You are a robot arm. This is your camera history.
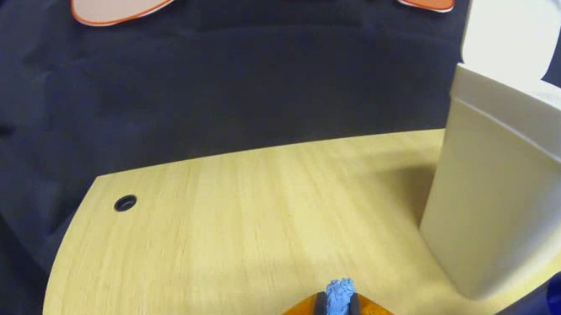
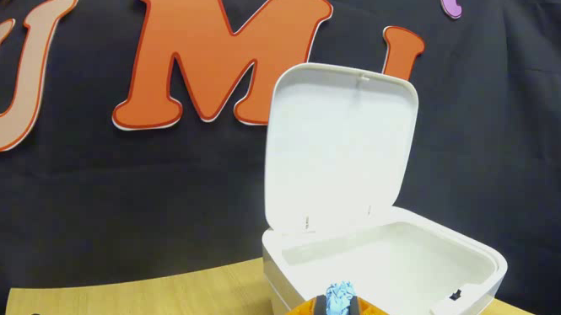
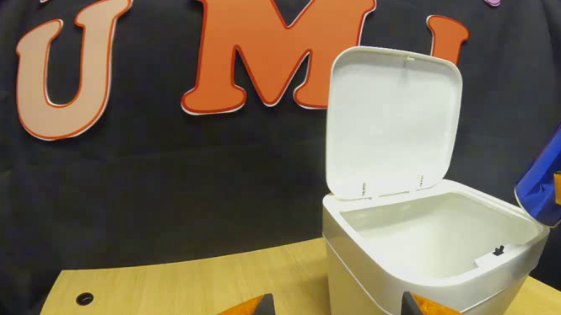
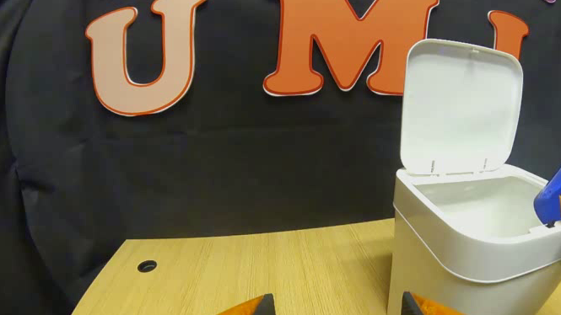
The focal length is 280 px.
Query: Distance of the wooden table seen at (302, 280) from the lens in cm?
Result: 51.8 cm
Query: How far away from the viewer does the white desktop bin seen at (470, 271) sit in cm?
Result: 15.0 cm
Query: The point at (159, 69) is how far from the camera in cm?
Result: 47.8 cm
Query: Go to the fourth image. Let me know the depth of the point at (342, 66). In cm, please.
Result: 49.0 cm
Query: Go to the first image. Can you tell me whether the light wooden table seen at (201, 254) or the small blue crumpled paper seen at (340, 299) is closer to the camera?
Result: the small blue crumpled paper
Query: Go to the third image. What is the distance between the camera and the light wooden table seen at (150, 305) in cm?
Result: 46.1 cm
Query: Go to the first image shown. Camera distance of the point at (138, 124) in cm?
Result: 47.5 cm
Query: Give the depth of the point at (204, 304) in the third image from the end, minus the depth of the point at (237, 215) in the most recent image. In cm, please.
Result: -14.6 cm
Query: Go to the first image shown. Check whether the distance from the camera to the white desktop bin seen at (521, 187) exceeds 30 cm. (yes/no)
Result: no
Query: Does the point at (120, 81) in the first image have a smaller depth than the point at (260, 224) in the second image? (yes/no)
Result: yes
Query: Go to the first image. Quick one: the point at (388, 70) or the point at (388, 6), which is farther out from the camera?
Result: the point at (388, 70)
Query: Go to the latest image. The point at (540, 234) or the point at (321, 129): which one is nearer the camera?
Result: the point at (540, 234)
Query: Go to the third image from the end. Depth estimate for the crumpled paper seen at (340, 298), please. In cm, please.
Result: 12.6 cm
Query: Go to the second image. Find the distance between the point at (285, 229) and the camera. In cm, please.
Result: 27.6 cm
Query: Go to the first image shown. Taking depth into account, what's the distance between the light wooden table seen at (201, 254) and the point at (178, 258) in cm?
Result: 4.3 cm
